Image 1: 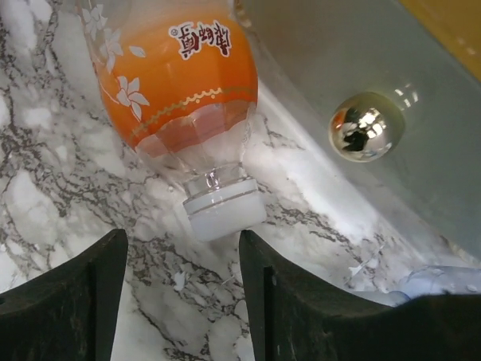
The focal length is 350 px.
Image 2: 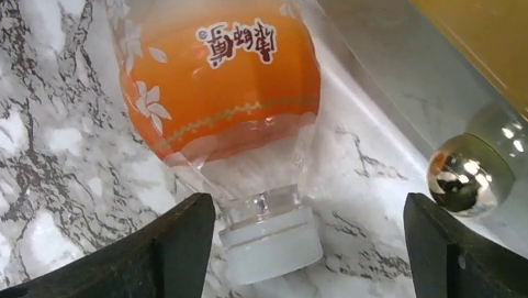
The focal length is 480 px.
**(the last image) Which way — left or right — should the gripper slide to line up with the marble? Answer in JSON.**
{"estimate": "left"}

